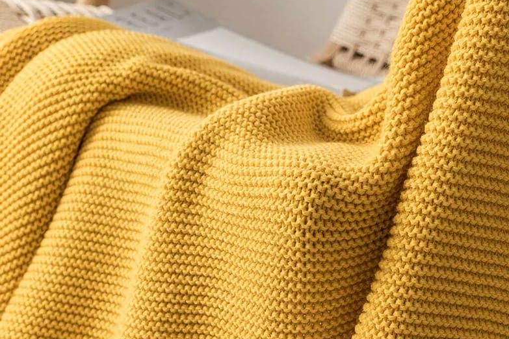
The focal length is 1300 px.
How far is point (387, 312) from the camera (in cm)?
104.8
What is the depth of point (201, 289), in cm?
112.7
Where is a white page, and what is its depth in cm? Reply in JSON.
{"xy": [231, 45], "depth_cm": 169.6}
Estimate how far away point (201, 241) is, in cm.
112.8
